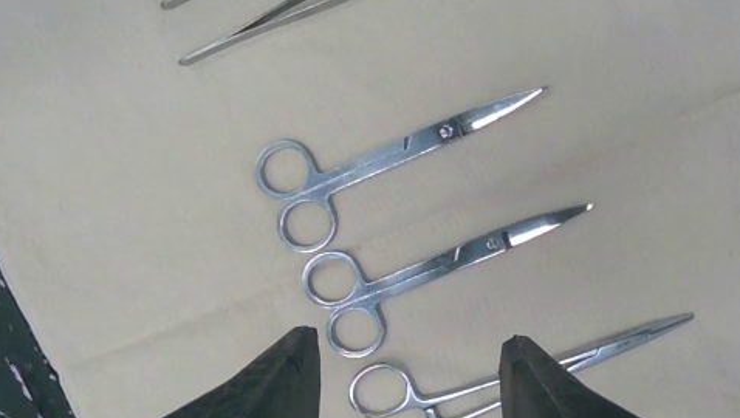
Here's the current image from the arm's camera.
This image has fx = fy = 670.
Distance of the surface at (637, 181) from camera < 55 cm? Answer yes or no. yes
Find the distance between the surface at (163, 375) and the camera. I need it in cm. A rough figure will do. It's 33 cm away.
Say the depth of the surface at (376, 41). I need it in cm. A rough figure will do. Around 30 cm.
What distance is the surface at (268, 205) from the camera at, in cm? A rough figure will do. Around 32 cm.
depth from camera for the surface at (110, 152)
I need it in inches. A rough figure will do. The surface at (110, 152) sits about 13 in away.
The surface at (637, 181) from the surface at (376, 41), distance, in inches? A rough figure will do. About 5 in.
